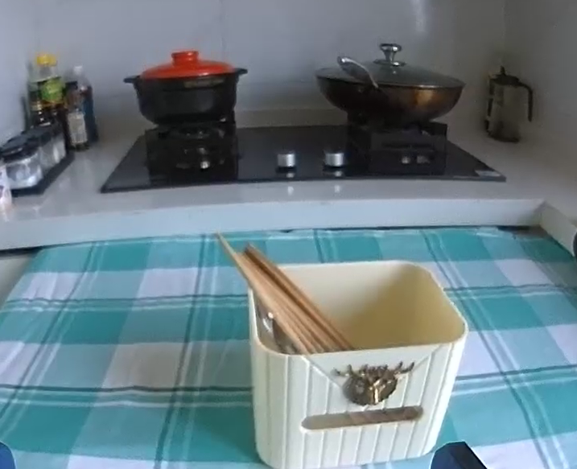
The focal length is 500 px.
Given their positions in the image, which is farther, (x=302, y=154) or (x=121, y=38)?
(x=121, y=38)

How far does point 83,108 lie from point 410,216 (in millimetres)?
809

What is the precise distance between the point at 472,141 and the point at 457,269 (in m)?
0.603

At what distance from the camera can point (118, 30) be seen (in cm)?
113.4

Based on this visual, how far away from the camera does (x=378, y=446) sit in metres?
0.368

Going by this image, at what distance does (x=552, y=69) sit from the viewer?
3.394 feet

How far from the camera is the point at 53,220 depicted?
2.379 ft

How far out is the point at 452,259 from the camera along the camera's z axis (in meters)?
0.713

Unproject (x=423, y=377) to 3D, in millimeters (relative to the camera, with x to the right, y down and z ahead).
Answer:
(100, 100, 341)

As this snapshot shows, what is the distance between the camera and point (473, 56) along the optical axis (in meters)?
1.254

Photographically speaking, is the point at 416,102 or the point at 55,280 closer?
the point at 55,280

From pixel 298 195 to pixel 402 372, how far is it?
1.594 ft

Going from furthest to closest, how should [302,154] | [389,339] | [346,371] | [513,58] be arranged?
[513,58], [302,154], [389,339], [346,371]

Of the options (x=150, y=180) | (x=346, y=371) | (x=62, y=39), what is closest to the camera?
(x=346, y=371)

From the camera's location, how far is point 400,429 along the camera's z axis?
36.3 centimetres

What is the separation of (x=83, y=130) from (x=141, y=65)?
0.748ft

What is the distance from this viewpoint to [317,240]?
0.755 meters

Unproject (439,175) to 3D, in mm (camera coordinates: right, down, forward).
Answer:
(280, -113, 888)

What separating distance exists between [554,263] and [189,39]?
3.156 feet

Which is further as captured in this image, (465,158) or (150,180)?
(465,158)

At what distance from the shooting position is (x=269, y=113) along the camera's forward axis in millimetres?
1264

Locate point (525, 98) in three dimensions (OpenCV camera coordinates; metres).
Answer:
(0.614, -0.361, 1.145)

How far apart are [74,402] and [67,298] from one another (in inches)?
8.37
